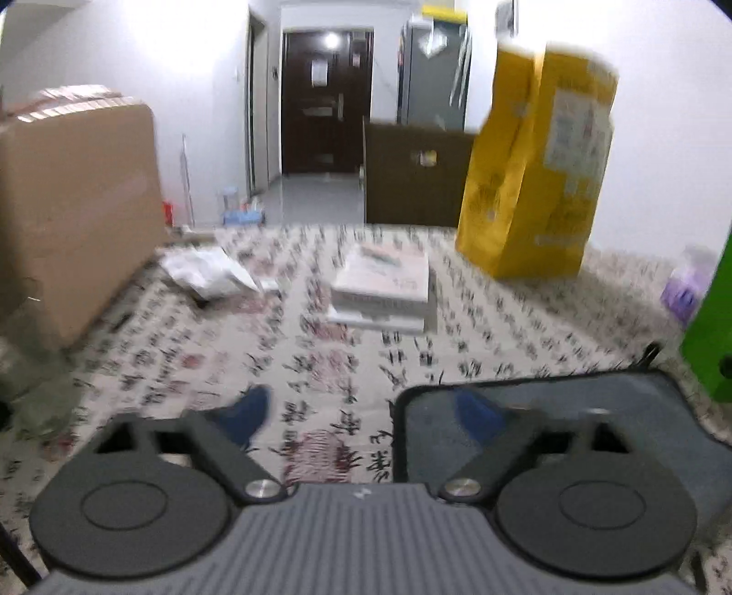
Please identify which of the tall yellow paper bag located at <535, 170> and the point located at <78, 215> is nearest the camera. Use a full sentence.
Checking the tall yellow paper bag located at <535, 170> against the point located at <78, 215>, the one with less depth is the point located at <78, 215>.
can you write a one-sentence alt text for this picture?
a robot gripper faces a table with a patterned cloth, a dark mat and several packages, with a room and doorway behind.
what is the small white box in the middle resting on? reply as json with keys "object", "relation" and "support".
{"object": "small white box", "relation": "on", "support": "patterned tablecloth"}
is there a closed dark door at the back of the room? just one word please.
yes
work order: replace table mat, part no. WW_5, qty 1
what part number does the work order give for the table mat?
part no. WW_5
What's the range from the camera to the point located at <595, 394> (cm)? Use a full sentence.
The distance between the lens and the point located at <595, 394> is 22.7 cm.
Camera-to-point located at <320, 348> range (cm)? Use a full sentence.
From the lens, the point located at <320, 348> is about 29.1 cm away.
